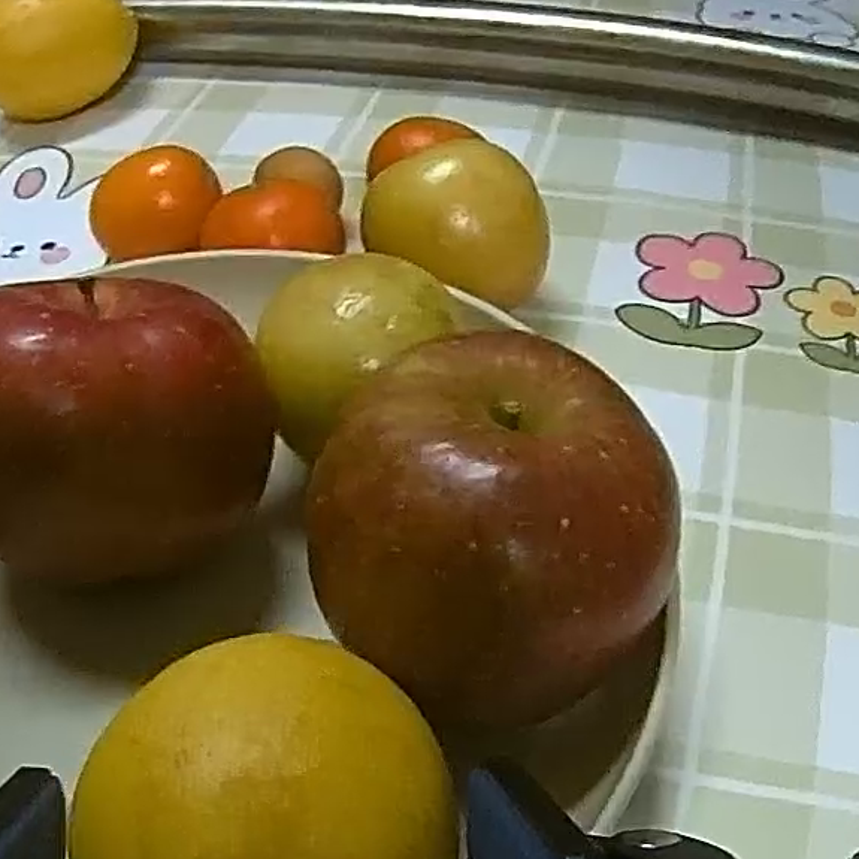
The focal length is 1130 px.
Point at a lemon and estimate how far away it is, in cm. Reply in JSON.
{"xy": [263, 835], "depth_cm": 12.1}
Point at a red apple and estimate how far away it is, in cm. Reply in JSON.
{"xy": [496, 517], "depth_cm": 16.0}
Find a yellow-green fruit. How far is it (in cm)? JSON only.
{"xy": [347, 315], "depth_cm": 22.2}
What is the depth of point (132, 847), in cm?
12.4
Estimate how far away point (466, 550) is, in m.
0.16
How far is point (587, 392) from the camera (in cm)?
17.4
